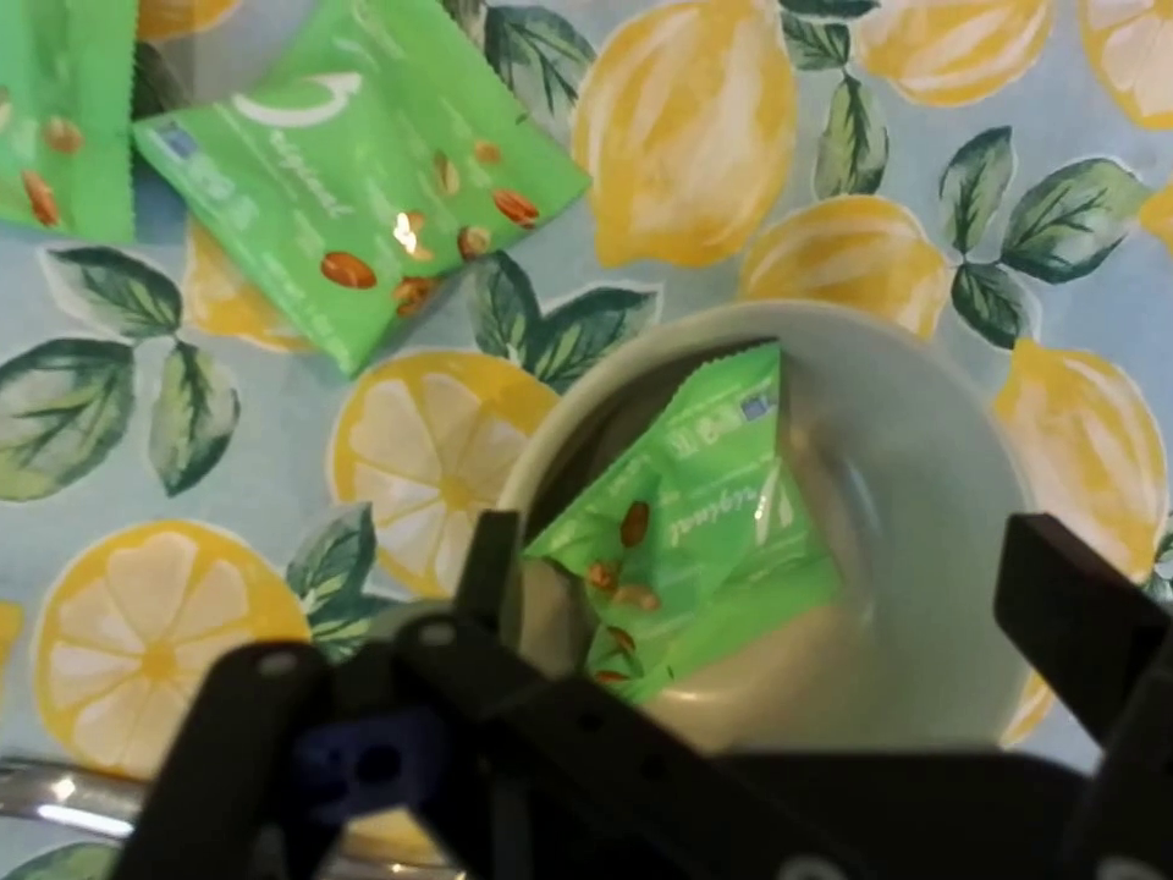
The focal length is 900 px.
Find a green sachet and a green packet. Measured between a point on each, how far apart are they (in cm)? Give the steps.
Green sachet: at (688, 539), depth ≈ 24.4 cm
Green packet: at (368, 172), depth ≈ 23.7 cm
Difference across the image ≈ 13.0 cm
Depth difference = 24.4 - 23.7 = 0.7 cm
Straight-line distance = √(difference across the image² + depth difference²) = √(13.0² + 0.7²) = 13.0 cm
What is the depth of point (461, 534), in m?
0.27
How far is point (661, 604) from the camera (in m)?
0.24
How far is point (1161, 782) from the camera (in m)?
0.08
